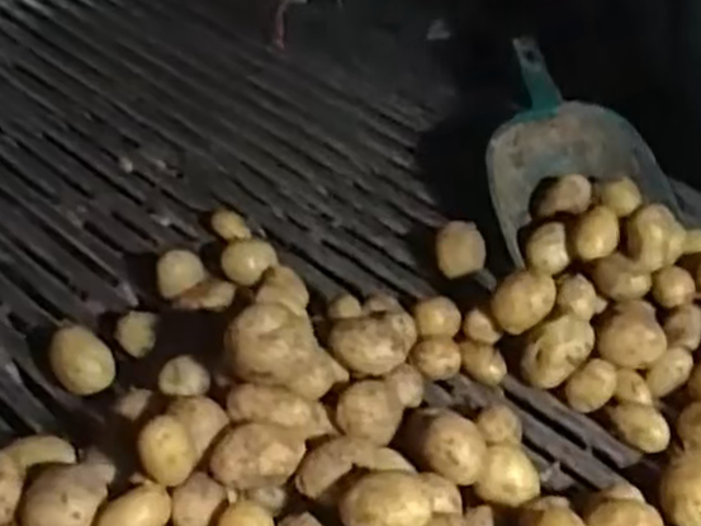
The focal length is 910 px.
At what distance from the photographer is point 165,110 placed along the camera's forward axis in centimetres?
115.4

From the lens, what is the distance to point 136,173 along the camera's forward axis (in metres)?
1.048

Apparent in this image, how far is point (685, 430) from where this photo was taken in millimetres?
699

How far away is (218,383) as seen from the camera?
699 millimetres

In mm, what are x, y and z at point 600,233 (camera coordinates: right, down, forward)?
(231, -27, 824)

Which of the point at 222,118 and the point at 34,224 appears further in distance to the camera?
the point at 222,118

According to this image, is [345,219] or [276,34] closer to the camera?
[345,219]

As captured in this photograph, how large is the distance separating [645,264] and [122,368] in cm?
46.3

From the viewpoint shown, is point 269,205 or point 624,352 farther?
point 269,205

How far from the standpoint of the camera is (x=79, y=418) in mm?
762

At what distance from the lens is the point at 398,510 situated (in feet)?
1.825

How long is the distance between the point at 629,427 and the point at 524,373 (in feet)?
0.332

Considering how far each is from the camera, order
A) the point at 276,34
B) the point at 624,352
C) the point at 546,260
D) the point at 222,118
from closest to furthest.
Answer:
the point at 624,352, the point at 546,260, the point at 222,118, the point at 276,34

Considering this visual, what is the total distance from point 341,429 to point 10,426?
0.944 ft

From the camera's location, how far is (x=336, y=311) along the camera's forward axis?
2.607ft

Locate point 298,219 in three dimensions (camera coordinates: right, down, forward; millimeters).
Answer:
(-51, -43, 970)

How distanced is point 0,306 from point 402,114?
507 millimetres

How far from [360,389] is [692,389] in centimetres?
28.0

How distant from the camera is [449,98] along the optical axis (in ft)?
3.599

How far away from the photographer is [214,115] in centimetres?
113.9

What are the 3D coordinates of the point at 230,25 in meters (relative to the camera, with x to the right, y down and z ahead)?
(-0.157, -0.315, 1.291)

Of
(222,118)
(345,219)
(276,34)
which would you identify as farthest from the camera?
(276,34)

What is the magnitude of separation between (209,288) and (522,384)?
291mm
